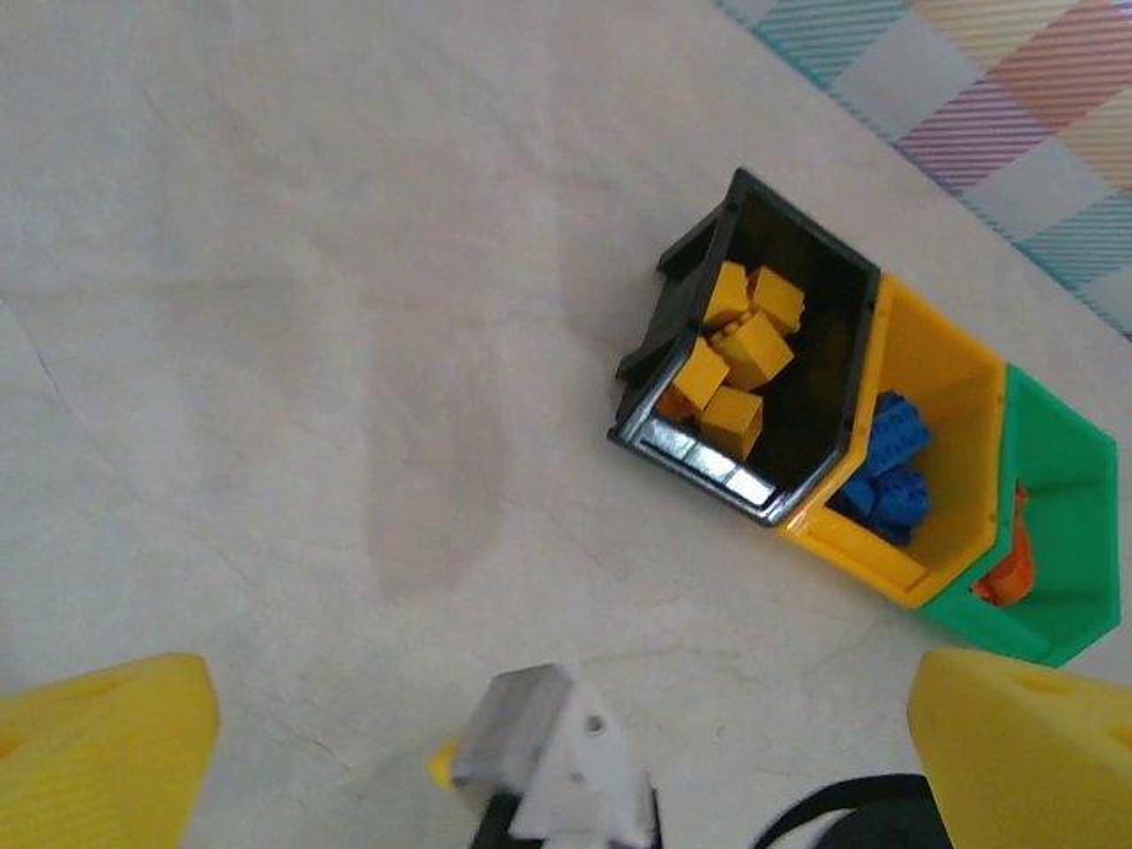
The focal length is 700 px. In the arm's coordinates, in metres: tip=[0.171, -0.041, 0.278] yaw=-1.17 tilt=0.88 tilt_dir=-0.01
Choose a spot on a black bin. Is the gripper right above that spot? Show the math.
Black bin: pixel (752, 229)
Going straight down, the gripper lands at: (309, 674)
Offset right in the picture ≈ 0.236 m
Offset up in the picture ≈ 0.266 m
Picture right, in the arm's axes = (cos(yaw), sin(yaw)) = (cos(-1.17), sin(-1.17)) = (0.390, -0.921)
Picture up, in the arm's axes = (-sin(yaw), cos(yaw)) = (0.921, 0.390)
Move = offset right × picture right + offset up × picture up = 0.236 × (0.390, -0.921) + 0.266 × (0.921, 0.390) = (0.337, -0.114) m
Target = tip + move = (0.171, -0.041) + (0.337, -0.114) = (0.508, -0.155) m
Distance to move = √(0.337² + (-0.114)²) = 0.356 m
Lined up (within 0.02 m)? 0.356 ≥ 0.02, so no
